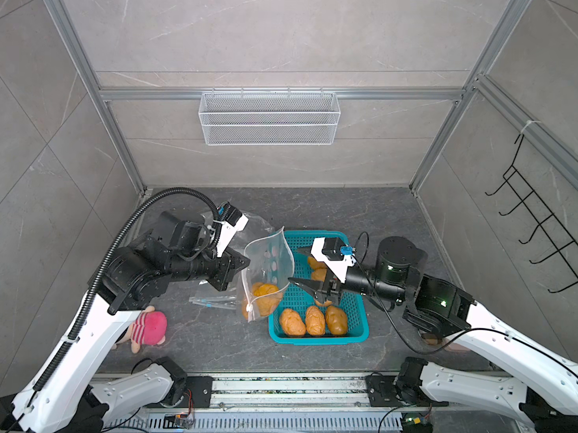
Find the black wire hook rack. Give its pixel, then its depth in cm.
(514, 179), 77.4 cm
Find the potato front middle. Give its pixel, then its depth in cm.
(314, 321), 81.5 cm
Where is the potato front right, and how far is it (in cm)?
(336, 319), 82.5 cm
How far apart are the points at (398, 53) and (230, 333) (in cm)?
98.0
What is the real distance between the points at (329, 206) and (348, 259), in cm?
71.7
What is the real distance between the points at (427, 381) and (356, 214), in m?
0.634
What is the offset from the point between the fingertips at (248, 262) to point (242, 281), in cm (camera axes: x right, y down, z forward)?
-1.3, 4.1, -0.2
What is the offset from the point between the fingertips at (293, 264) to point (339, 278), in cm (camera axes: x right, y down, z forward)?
7.5, 1.1, -7.2
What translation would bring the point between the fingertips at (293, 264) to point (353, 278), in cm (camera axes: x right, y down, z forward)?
10.0, 1.2, -6.6
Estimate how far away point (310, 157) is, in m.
1.159
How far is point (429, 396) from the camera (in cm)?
62.1
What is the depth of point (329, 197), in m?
1.192
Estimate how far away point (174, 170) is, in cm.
120.9
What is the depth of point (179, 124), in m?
1.042
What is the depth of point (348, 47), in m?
0.842
